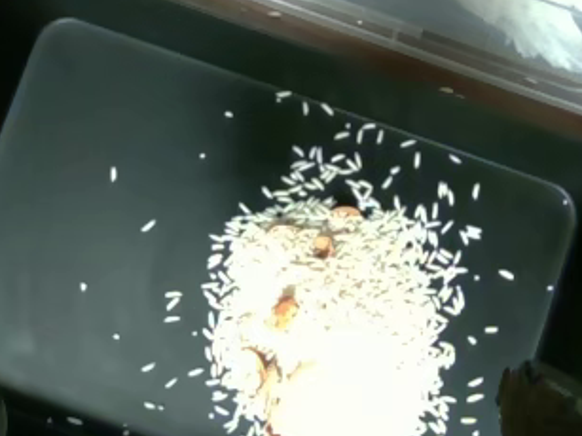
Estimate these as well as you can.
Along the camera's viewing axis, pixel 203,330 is 26.0cm out.
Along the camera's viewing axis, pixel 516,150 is 26.2cm out.
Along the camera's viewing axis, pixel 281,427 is 26.0cm out.
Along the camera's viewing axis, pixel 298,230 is 26.2cm out.
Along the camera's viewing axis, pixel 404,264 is 26.6cm out.
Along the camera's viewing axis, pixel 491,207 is 27.1cm out.
